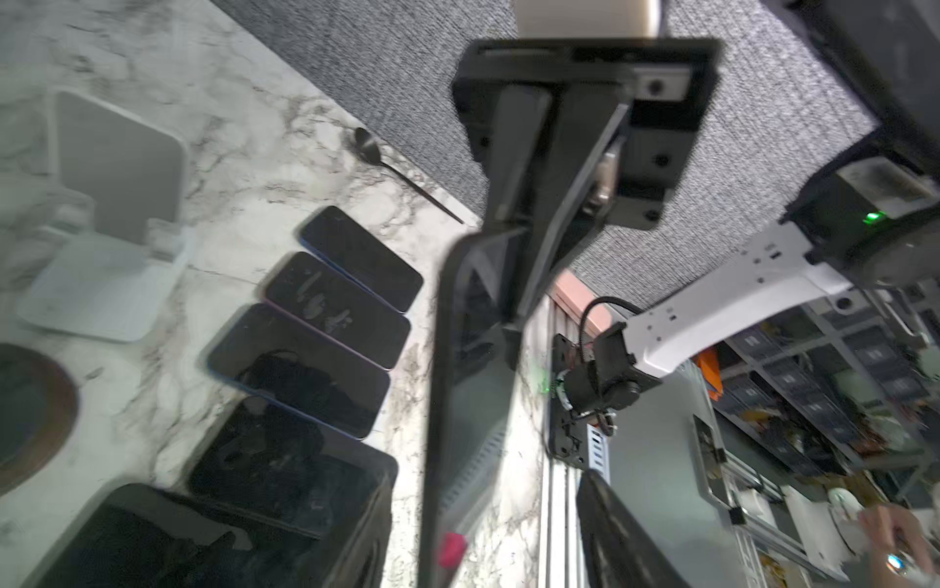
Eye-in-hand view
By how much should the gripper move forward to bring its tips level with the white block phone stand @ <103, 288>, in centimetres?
16.7

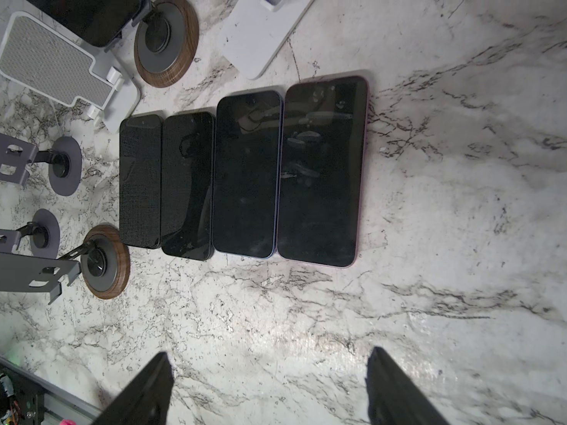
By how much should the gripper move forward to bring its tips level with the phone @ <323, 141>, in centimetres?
16.0

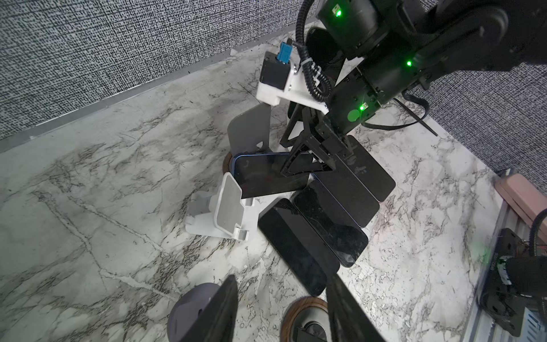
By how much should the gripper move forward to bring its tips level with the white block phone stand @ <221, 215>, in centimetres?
12.3

